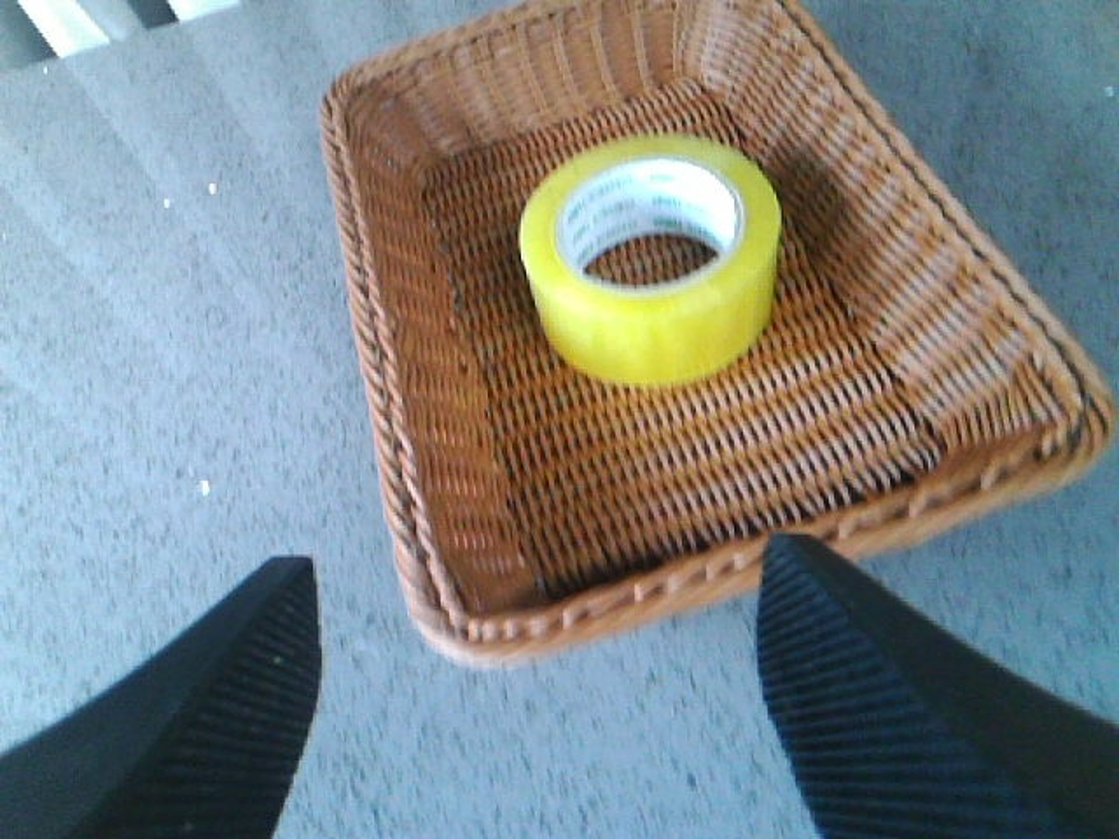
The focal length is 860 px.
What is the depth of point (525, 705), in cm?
32.0
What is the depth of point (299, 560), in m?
0.109
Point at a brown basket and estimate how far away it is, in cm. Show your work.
Position in the image: (565, 507)
Edges: (366, 379), (955, 202)
Apparent size = √((955 − 366)² + (379 − 202)²) = 615 px
Real size ≈ 23.7 cm
Distance from the camera = focal length × real size ÷ apparent size = 860 × 23.7 ÷ 615 = 33.1 cm
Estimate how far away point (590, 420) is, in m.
0.368
